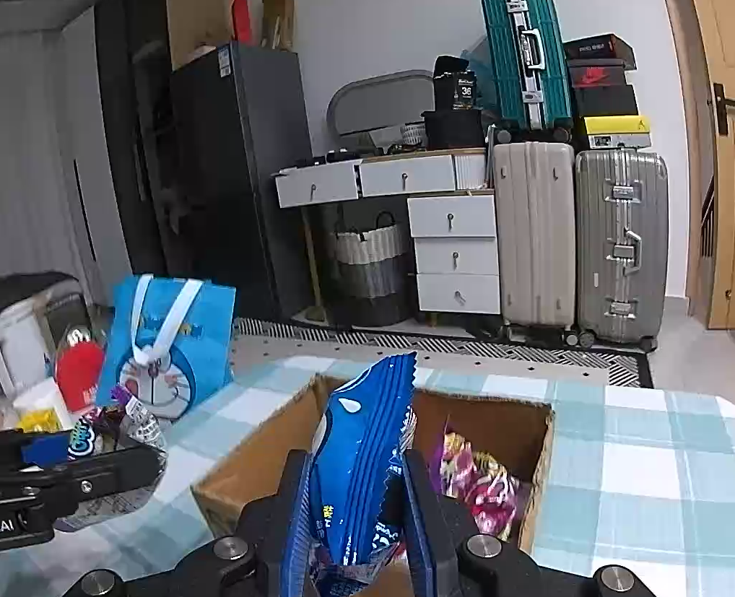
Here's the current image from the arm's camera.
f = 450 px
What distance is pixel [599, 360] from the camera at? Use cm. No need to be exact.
Pixel [599, 360] sits about 178 centimeters away.
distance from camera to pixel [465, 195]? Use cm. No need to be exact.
Its depth is about 202 centimeters.
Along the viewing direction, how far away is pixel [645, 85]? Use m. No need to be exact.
Somewhere near 2.12 meters.
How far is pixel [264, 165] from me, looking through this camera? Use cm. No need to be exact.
Estimated at 248 centimeters.
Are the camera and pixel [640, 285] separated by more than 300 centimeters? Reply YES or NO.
NO
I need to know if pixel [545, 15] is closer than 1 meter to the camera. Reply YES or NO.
NO
